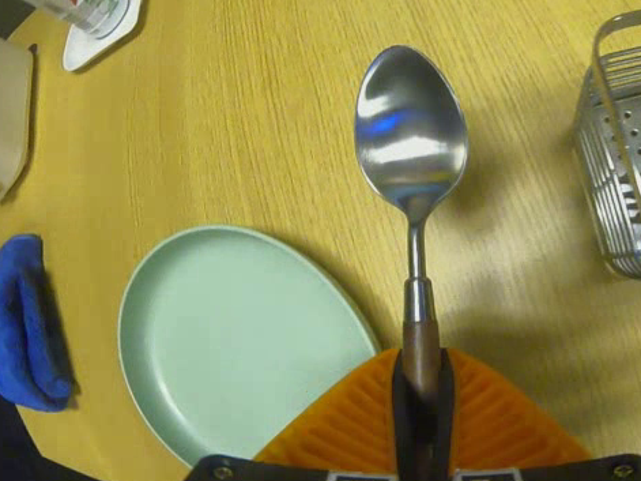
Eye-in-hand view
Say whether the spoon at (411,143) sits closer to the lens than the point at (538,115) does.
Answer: yes
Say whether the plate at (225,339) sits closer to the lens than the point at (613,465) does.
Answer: no
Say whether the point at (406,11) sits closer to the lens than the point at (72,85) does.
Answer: yes
